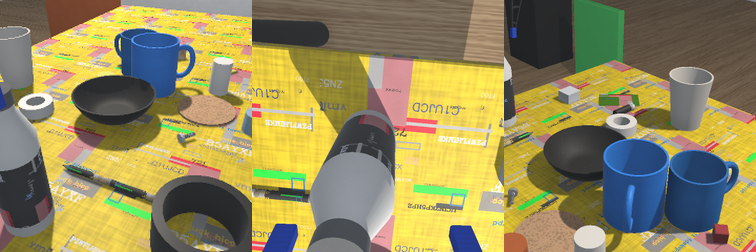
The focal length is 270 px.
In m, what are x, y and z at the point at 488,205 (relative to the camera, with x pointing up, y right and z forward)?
(-0.085, 0.119, 0.293)

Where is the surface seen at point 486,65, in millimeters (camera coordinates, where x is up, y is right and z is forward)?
(54, 98, 245)

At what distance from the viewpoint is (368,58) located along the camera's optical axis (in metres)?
0.247

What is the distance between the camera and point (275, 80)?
0.854 ft

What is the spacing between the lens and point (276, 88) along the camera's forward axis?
0.263m

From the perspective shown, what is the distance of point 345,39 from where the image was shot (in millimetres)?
1036

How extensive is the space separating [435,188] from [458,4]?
2.858 ft

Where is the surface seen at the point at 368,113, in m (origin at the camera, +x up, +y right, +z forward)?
(0.012, -0.009, 0.255)

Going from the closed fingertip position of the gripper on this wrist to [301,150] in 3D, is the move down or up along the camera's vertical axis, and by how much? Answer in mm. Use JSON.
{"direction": "up", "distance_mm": 23}

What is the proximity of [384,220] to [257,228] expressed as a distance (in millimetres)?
228

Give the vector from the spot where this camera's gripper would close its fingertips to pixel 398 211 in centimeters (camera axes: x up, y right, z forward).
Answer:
(-4.7, 2.5, 17.8)

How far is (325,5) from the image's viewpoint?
99.9 centimetres

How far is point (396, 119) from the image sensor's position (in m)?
0.266

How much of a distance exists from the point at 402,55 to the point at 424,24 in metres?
0.807

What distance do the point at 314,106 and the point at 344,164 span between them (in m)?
0.119

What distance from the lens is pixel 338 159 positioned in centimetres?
17.1

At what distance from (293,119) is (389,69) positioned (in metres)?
0.107

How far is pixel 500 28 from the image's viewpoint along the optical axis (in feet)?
3.242

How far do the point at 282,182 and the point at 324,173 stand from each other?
0.157 metres

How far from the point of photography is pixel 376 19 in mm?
1004
